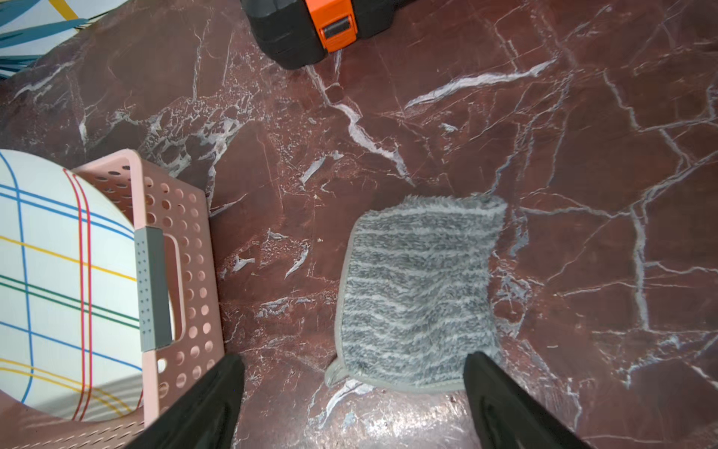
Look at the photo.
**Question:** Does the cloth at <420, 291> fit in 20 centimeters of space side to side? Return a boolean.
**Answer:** true

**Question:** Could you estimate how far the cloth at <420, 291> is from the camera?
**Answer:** 17.0 centimeters

